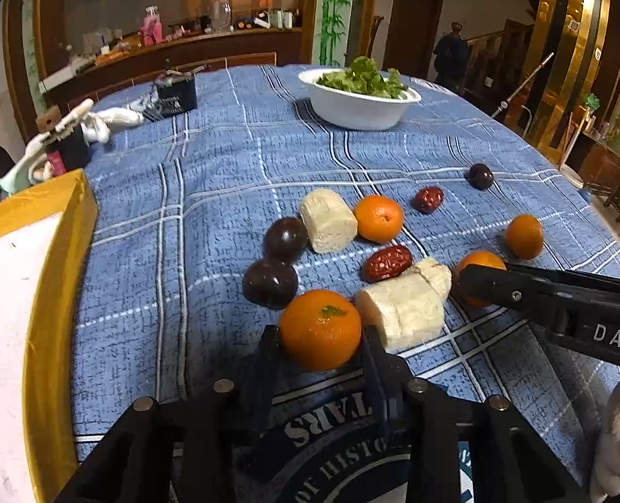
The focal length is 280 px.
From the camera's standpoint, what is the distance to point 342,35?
98.3 cm

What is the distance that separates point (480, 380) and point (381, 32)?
4796 mm

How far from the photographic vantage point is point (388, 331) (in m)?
0.11

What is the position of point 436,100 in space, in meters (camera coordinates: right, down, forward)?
(0.238, -0.293, 0.431)

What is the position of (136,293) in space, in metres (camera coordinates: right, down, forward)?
(-0.104, 0.024, 0.139)

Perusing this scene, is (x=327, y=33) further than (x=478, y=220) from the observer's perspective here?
Yes

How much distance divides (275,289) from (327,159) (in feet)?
0.50

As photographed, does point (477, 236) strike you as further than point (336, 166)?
No

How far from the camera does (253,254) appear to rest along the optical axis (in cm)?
15.9

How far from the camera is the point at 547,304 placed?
0.258ft

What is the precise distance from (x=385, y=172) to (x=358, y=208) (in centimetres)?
9.1

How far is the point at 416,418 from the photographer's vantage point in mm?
64

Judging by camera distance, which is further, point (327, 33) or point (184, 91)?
point (327, 33)

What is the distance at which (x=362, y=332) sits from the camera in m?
0.11

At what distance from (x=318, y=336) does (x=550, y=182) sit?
41.3 cm

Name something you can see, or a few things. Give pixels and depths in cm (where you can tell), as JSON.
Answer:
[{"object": "wrinkled red date", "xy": [386, 264], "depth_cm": 14.7}, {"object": "lone plum", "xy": [481, 176], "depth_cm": 23.0}, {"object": "yellow-rimmed white tray", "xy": [57, 300]}, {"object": "bench", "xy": [214, 210], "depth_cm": 18.4}]

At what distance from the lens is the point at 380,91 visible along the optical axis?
29.2 cm

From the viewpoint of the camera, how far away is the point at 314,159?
0.778ft
